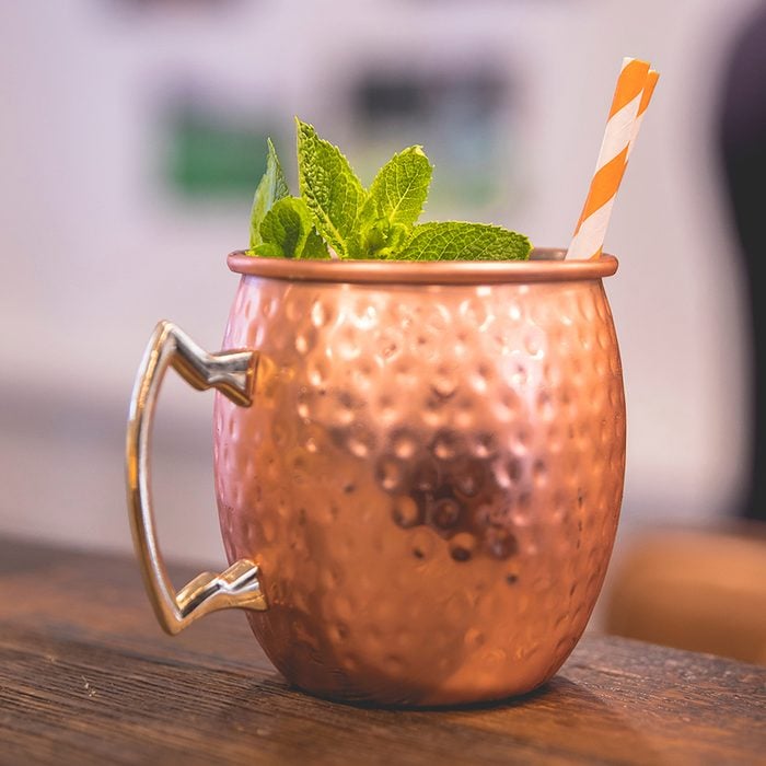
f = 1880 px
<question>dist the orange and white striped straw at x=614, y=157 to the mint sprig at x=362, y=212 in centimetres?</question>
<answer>around 6.0 centimeters</answer>
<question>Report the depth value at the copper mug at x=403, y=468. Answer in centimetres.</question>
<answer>around 40.8 centimeters</answer>
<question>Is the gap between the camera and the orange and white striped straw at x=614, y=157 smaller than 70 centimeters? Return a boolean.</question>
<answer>true</answer>
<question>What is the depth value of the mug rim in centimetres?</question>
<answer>around 40.8 centimeters</answer>
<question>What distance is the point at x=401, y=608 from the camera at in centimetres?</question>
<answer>around 41.5 centimeters</answer>
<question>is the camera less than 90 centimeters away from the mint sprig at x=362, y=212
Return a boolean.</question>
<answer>true</answer>
